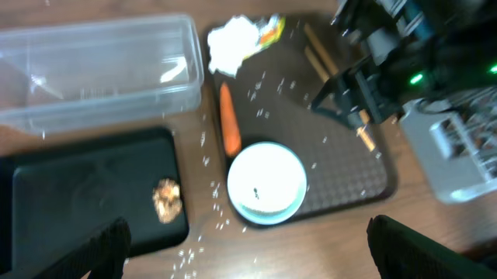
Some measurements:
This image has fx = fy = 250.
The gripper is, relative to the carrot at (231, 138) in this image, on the right.
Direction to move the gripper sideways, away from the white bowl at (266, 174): left.
